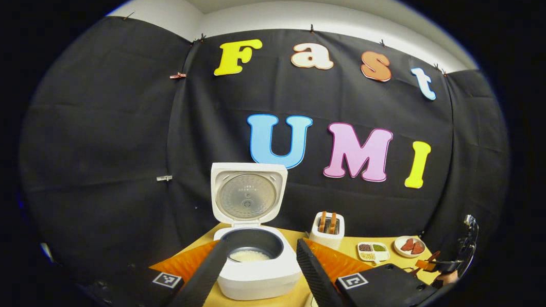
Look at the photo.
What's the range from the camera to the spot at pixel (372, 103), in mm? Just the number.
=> 729
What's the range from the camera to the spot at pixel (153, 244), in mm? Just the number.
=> 672
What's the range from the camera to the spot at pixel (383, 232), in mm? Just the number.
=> 664
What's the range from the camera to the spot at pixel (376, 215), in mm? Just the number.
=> 687
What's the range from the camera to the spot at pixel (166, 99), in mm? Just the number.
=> 805
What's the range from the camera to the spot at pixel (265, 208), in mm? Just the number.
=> 564
